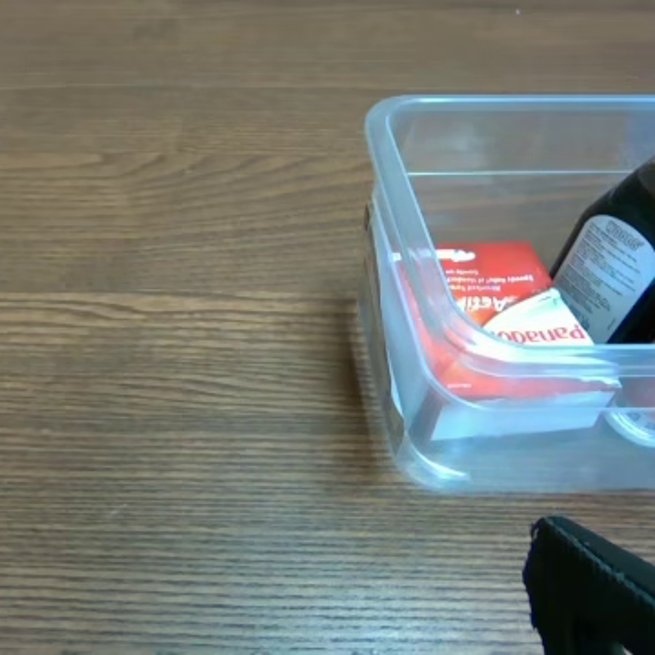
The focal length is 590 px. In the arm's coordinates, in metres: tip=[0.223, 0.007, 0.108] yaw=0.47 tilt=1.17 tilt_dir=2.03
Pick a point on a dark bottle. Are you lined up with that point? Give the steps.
Dark bottle: at (643, 230)
Spot straight below the gripper: below the picture
Gap right in the picture ≈ 0.155 m
Gap up in the picture ≈ 0.142 m
Picture right, in the arm's axes = (cos(yaw), sin(yaw)) = (cos(0.47), sin(0.47)) = (0.892, 0.453)
Picture up, in the arm's axes = (-sin(yaw), cos(yaw)) = (-0.453, 0.892)
Move = gap right × picture right + gap up × picture up = 0.155 × (0.892, 0.453) + 0.142 × (-0.453, 0.892) = (0.074, 0.197) m
Target = tip + move = (0.223, 0.007) + (0.074, 0.197) = (0.297, 0.204) m
Distance to move = √(0.074² + 0.197²) = 0.210 m
Lined up (within 0.02 m)? 0.210 ≥ 0.02, so no
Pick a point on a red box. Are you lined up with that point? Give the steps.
Red box: at (499, 313)
Spot straight below the gripper: below the picture
Gap right in the picture ≈ 0.110 m
Gap up in the picture ≈ 0.133 m
Picture right, in the arm's axes = (cos(yaw), sin(yaw)) = (cos(0.47), sin(0.47)) = (0.892, 0.453)
Picture up, in the arm's axes = (-sin(yaw), cos(yaw)) = (-0.453, 0.892)
Move = gap right × picture right + gap up × picture up = 0.110 × (0.892, 0.453) + 0.133 × (-0.453, 0.892) = (0.038, 0.168) m
Target = tip + move = (0.223, 0.007) + (0.038, 0.168) = (0.261, 0.175) m
Distance to move = √(0.038² + 0.168²) = 0.172 m
Lined up (within 0.02 m)? 0.172 ≥ 0.02, so no
